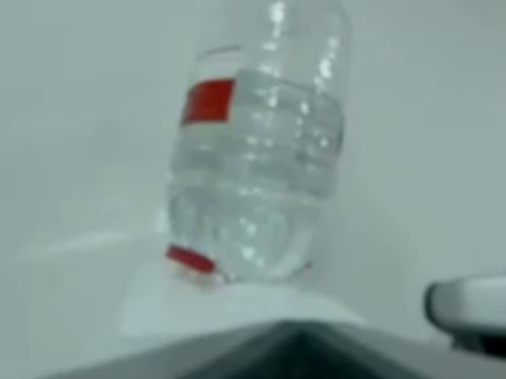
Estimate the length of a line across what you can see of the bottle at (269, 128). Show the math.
Physical span: about 21.3 cm
Edge pixels: (185, 110), (339, 143)
Span in pixels = sqrt((339 - 185)^2 + (143 - 110)^2) = 157 px
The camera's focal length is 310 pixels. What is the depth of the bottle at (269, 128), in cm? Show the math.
Depth = focal length * physical span / span in pixels = 310 * 21.3 / 157 = 42.1 cm
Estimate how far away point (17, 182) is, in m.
0.469
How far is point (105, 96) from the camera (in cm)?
55.0
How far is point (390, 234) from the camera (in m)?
0.816
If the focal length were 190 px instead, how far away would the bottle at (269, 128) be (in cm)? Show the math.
Depth = focal length * physical span / span in pixels = 190 * 21.3 / 157 = 25.8 cm
